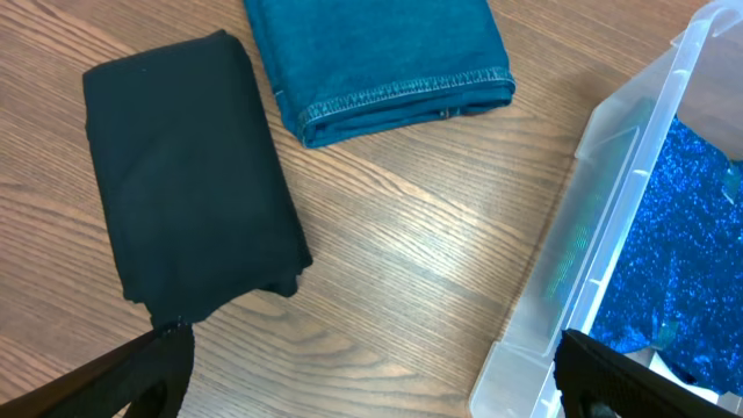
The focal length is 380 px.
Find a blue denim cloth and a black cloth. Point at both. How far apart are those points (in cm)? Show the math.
Blue denim cloth: pixel (380, 64), depth ≈ 32.1 cm
Black cloth: pixel (202, 221), depth ≈ 30.6 cm
Difference in the image plane ≈ 19.7 cm
Depth difference = 32.1 − 30.6 = 1.5 cm
Straight-line distance = √(difference in the image plane² + depth difference²) = √(19.7² + 1.5²) = 19.8 cm
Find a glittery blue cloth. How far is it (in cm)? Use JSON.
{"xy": [671, 305], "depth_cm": 36.1}
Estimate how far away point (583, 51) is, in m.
0.405
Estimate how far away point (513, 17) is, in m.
0.404
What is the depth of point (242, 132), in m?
0.322
